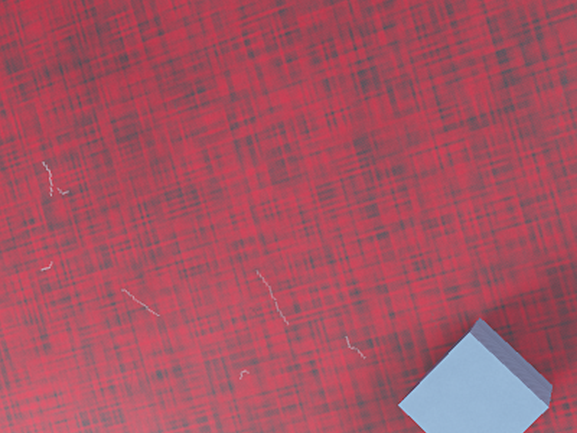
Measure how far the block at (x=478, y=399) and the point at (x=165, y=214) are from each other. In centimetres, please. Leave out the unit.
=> 13
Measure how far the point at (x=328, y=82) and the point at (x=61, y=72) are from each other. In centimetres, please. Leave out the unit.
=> 10
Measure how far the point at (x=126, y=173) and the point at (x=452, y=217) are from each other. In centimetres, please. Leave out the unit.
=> 11
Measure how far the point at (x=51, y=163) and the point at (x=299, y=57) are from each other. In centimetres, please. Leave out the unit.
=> 10
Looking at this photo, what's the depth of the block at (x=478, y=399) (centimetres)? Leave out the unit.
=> 30
